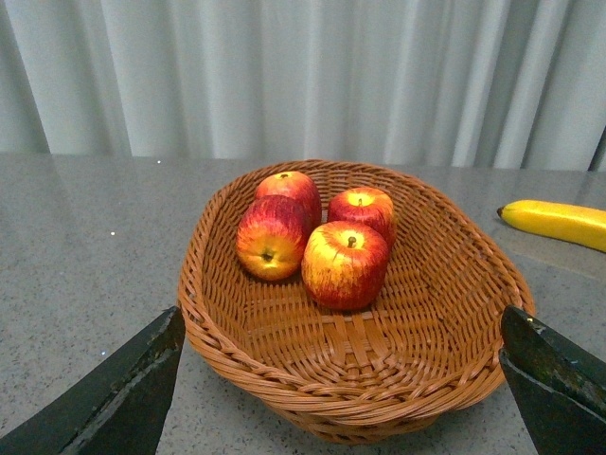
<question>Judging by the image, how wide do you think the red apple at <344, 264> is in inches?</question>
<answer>It's about 2.5 in across.</answer>
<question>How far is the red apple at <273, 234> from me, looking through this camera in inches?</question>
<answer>Estimated at 12.3 in.</answer>
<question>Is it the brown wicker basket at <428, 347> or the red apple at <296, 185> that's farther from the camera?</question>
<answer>The red apple is the farther one.</answer>
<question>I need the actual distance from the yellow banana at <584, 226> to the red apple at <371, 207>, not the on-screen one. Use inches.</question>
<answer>Straight line: 10.4 in.</answer>
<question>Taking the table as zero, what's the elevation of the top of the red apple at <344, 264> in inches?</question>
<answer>Its top is 2.9 in up.</answer>
